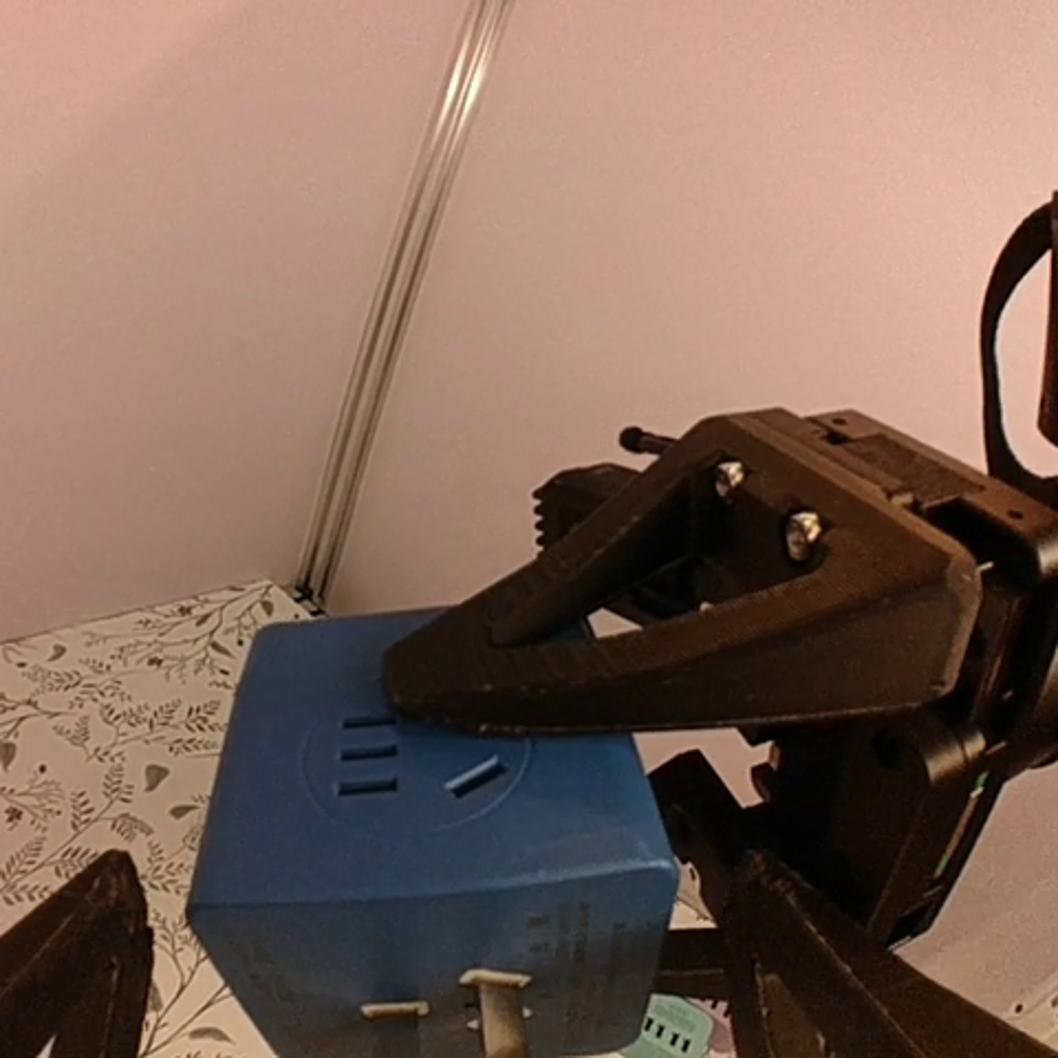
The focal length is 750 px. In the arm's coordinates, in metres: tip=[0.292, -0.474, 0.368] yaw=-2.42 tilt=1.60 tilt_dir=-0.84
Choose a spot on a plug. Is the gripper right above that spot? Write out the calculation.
Plug: at (413, 887)
Spot straight below the gripper: (436, 906)
Error right in the image ≈ -0.008 m
Error up in the image ≈ -0.010 m (measured parallel to the ground, though from here the point appears above the landing spot)
Image right, in the arm's axes = (cos(yaw), sin(yaw)) = (cos(-2.42), sin(-2.42)) = (-0.751, -0.661)
Image up, in the arm's axes = (-sin(yaw), cos(yaw)) = (0.661, -0.751)
Move = error right × image right + error up × image up = -0.008 × (-0.751, -0.661) + (-0.010) × (0.661, -0.751) = (-0.001, 0.013) m
Target = tip + move = (0.292, -0.474) + (-0.001, 0.013) = (0.291, -0.461) m
Distance to move = √((-0.001)² + 0.013²) = 0.013 m
Lined up (within 0.02 m)? 0.013 < 0.02, so yes
